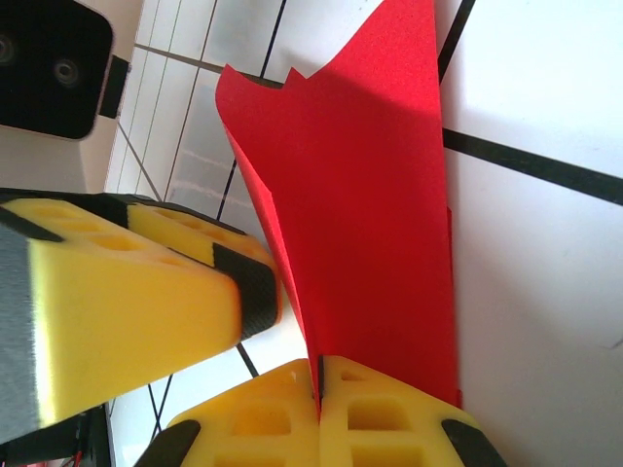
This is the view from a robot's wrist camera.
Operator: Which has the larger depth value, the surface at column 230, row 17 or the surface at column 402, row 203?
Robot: The surface at column 230, row 17.
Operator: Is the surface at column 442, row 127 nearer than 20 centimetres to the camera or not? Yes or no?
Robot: Yes.
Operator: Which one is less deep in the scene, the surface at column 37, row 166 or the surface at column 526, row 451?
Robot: The surface at column 526, row 451.
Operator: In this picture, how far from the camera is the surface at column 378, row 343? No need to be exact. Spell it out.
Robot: Nine centimetres.
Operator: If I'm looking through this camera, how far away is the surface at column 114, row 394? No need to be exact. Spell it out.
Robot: Seven centimetres.
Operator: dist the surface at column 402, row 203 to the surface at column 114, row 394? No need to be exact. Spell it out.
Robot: Seven centimetres.
